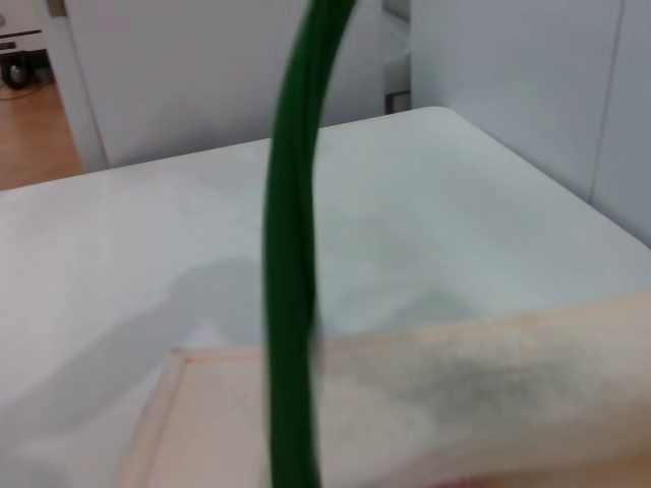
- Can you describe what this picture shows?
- A dark green strap-like strip curves down in front of a white table, with a pale cream piece that looks like stitched fabric in the foreground and light grey panels behind.
- From the bag @ (427,398), how far is pixel (499,123)?
- ~41.2 cm
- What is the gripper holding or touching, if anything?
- No gripper fingers are in view, so I can't tell whether it is holding or touching anything.
- What depth does the camera see pixel (561,160) at?
- ~59.9 cm
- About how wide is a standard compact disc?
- 12 centimetres across
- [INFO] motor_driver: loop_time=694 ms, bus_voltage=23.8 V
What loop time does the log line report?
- The log line reports a loop time of 694 ms.
- Where along the depth axis is pixel (400,302), counting from the camera?
- ~47.8 cm
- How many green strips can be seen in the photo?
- There is one green strip.
